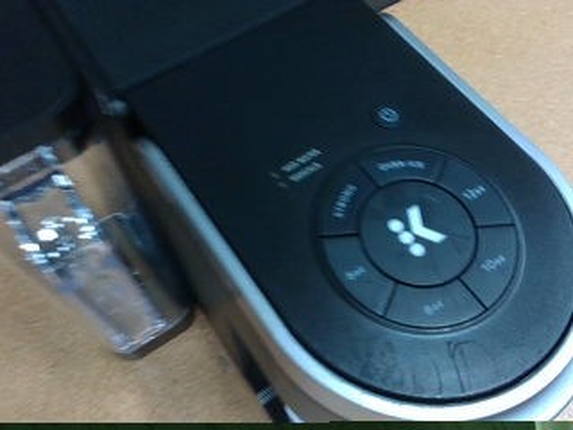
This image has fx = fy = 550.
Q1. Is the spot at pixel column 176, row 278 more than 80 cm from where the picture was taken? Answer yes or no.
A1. No.

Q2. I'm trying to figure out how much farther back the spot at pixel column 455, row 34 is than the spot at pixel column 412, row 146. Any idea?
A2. 44.3 cm.

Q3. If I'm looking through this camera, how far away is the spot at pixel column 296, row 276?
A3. 17.6 cm.

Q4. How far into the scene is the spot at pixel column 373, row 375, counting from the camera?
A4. 16.3 cm.

